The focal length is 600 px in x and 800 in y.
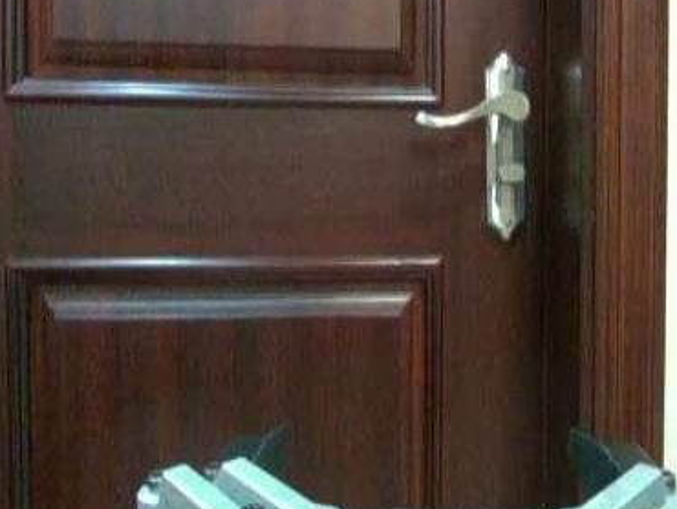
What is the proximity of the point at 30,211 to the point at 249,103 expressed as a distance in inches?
9.11

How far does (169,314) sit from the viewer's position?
63.3 centimetres

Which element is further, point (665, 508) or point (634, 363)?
point (634, 363)

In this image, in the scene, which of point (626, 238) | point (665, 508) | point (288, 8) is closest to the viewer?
point (665, 508)

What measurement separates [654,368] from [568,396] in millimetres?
85

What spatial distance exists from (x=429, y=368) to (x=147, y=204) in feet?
1.04

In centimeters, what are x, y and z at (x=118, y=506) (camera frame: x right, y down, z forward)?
(-22.3, 19.3, 64.1)

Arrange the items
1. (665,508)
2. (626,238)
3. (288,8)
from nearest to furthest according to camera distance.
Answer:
(665,508)
(626,238)
(288,8)

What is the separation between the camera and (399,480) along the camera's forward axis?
637 mm

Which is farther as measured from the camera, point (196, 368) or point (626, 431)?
point (196, 368)

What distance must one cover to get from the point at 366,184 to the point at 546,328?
22.1cm

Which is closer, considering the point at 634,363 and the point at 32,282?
the point at 634,363

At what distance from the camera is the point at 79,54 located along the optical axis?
62.4cm

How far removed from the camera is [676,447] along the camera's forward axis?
533mm

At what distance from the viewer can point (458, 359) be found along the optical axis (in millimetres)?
631

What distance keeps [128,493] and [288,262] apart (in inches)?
9.44

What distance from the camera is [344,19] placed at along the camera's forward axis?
0.62m

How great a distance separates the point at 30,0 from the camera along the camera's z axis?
2.041ft

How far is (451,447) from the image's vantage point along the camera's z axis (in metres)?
0.63

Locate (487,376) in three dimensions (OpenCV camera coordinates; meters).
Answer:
(0.163, 0.097, 0.631)

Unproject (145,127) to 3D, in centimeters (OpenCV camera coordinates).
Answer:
(-19.2, -9.8, 62.6)

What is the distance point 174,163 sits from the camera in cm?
62.7

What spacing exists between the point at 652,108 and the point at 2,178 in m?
0.62
